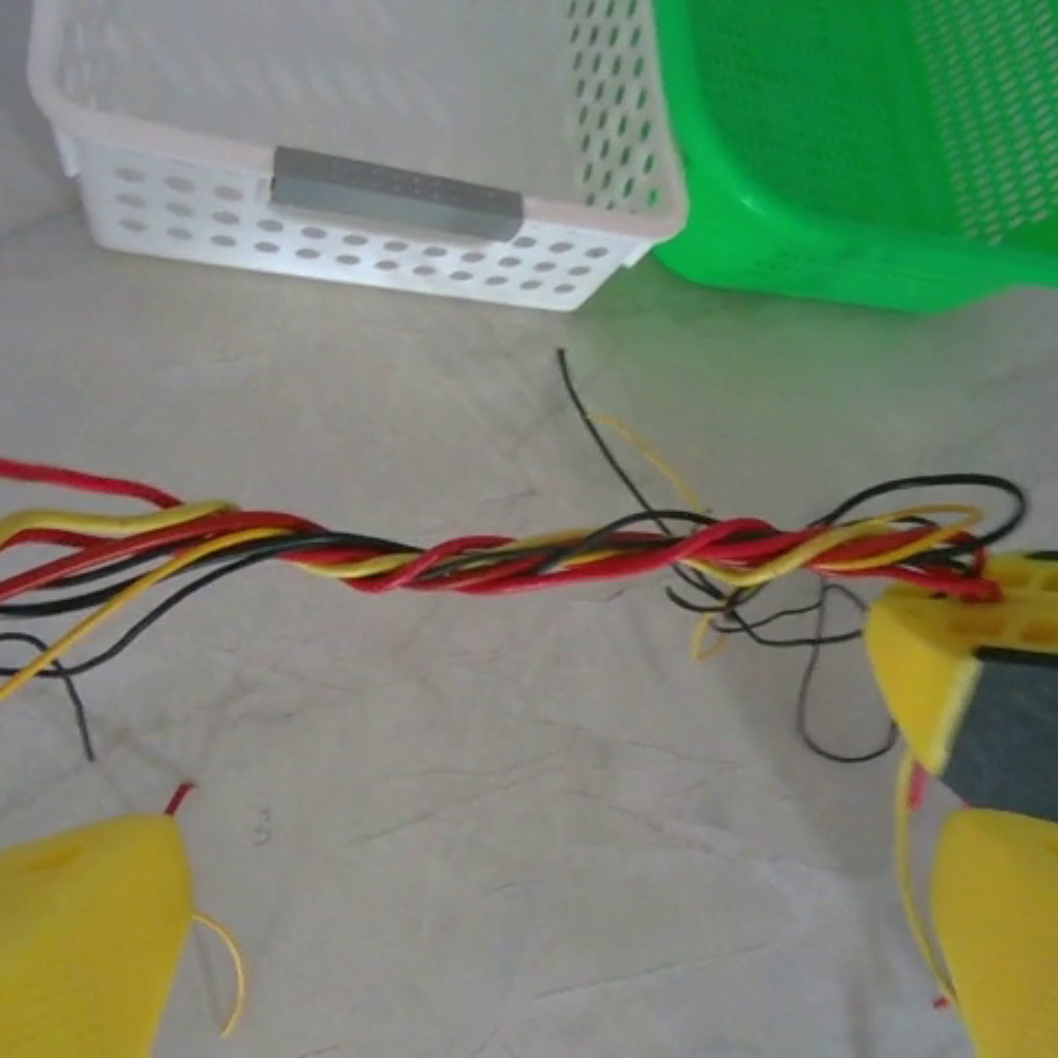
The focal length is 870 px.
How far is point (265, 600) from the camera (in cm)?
30.1
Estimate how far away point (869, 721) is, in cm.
38.8
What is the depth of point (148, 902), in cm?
8.6
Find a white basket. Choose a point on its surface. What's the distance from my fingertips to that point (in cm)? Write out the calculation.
Where the fingertips would meet: at (559, 859), depth ≈ 9.3 cm
White basket: at (499, 164), depth ≈ 38.4 cm
Forward = object depth - fingertip depth = 38.4 - 9.3 = 29.1 cm
Right of the fingertips ≈ -2.4 cm
Down from the fingertips ≈ -19.9 cm
Straight-line distance = √(forward² + right² + down²) = √(29.1² + (-2.4)² + (-19.9)²) = 35.3 cm
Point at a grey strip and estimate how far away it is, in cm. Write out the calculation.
Location: (311, 181)
Edges: (273, 174), (520, 221)
Size in the image = √((520 - 273)² + (221 - 174)²) = 251 px
Real size ≈ 7.8 cm
Distance = focal length × real size / size in the image = 870 × 7.8 / 251 = 27.0 cm
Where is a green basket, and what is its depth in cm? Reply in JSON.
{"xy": [920, 155], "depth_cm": 49.3}
